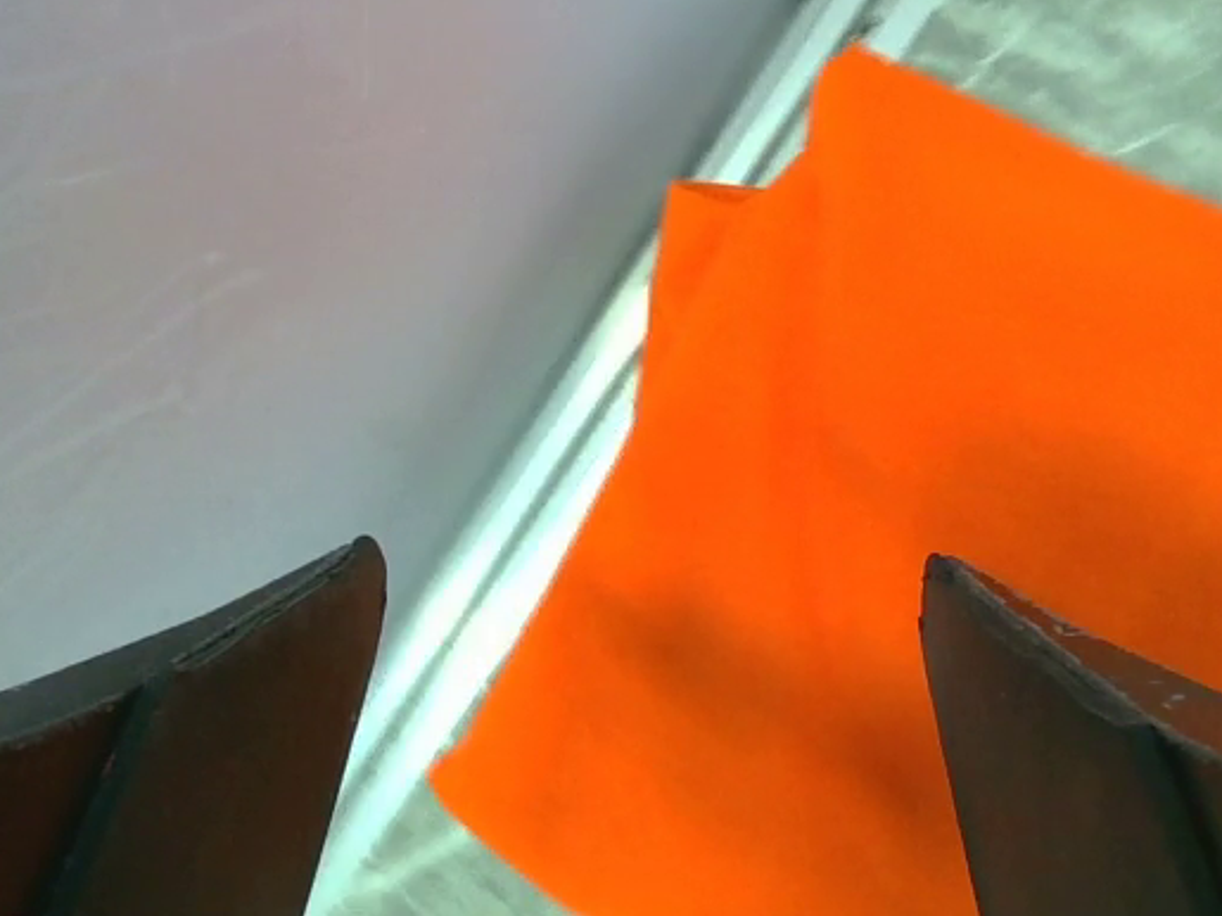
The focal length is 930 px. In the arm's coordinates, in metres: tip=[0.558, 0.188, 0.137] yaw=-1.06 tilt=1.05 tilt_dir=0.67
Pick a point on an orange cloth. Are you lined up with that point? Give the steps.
Orange cloth: pixel (971, 342)
Going straight down, the gripper lands at: (751, 580)
Error right in the picture ~ 0.053 m
Error up in the picture ~ 0.057 m
Picture right, in the arm's axes = (cos(yaw), sin(yaw)) = (cos(-1.06), sin(-1.06)) = (0.489, -0.872)
Picture up, in the arm's axes = (-sin(yaw), cos(yaw)) = (0.872, 0.489)
Move = error right * picture right + error up * picture up = 0.053 * (0.489, -0.872) + 0.057 * (0.872, 0.489) = (0.076, -0.018) m
Goal = tip + move = (0.558, 0.188) + (0.076, -0.018) = (0.634, 0.170) m
Length of the move = sqrt(0.076**2 + (-0.018)**2) = 0.078 m
Lined up (within 0.02 m)? 0.078 >= 0.02, so no
